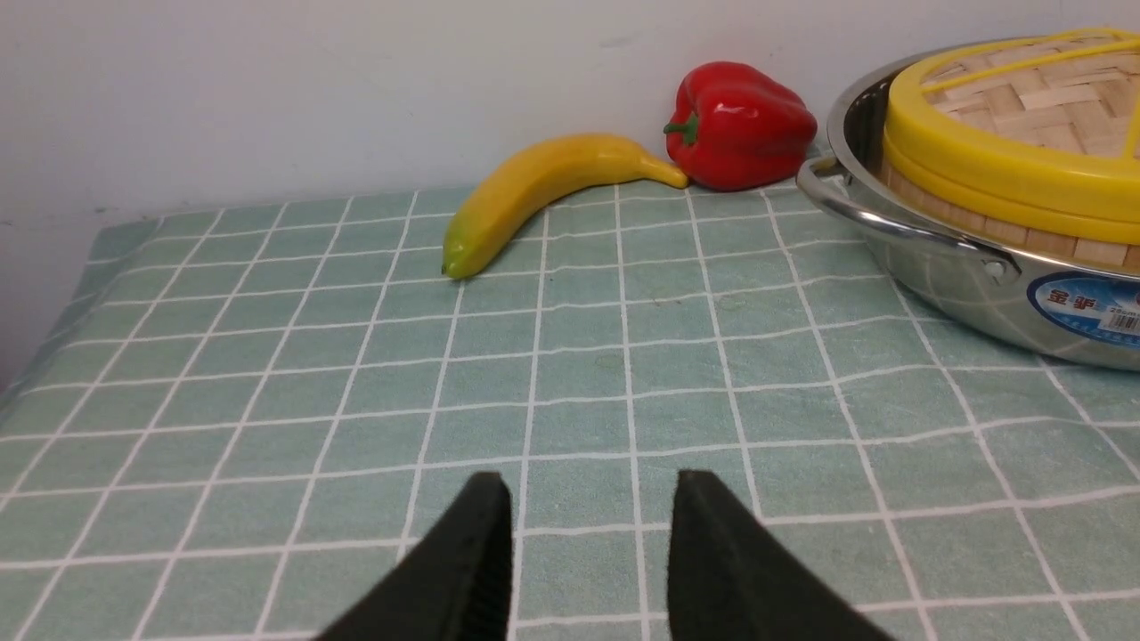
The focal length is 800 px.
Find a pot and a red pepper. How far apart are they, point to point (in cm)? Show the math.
Pot: pixel (1054, 305), depth ≈ 32.4 cm
Red pepper: pixel (742, 125), depth ≈ 51.6 cm
Offset across the image ≈ 14.8 cm
Depth offset = 51.6 − 32.4 = 19.2 cm
Total distance = √(offset across the image² + depth offset²) = √(14.8² + 19.2²) = 24.2 cm
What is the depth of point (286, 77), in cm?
57.6
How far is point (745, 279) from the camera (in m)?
0.455
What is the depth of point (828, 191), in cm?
38.1
